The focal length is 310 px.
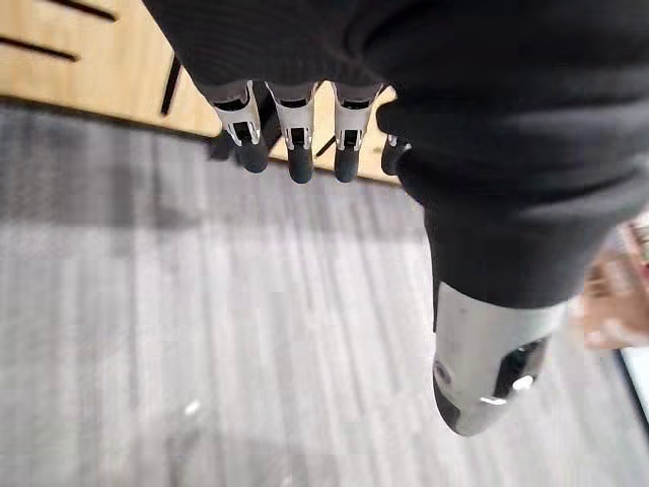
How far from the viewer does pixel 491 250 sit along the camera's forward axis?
0.06m

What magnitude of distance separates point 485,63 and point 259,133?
12.8 centimetres

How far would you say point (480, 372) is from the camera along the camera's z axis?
82mm

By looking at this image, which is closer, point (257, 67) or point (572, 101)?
point (572, 101)

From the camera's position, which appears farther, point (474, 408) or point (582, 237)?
point (474, 408)

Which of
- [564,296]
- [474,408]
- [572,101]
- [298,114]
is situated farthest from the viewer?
[298,114]

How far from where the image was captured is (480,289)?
69mm

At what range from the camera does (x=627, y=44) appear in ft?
0.12

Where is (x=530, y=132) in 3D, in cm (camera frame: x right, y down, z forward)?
(2.9, -1.8, 4.5)

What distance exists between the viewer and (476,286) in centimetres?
6.9

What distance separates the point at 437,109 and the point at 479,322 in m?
0.05

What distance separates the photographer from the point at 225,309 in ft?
1.94

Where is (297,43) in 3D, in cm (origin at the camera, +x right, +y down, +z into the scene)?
(-0.8, -4.7, 6.9)

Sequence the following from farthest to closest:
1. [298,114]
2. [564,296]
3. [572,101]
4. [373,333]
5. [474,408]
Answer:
1. [373,333]
2. [298,114]
3. [474,408]
4. [564,296]
5. [572,101]

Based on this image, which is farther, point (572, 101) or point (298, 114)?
point (298, 114)

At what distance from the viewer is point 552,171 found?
0.05m

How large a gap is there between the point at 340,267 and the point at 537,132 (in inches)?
29.00

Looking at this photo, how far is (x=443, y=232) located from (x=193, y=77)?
9.4 centimetres

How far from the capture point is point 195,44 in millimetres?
78

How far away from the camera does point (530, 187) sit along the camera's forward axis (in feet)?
0.17

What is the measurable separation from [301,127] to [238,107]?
1.23 inches

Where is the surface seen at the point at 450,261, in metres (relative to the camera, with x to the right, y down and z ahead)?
(0.027, 0.002, 0.071)
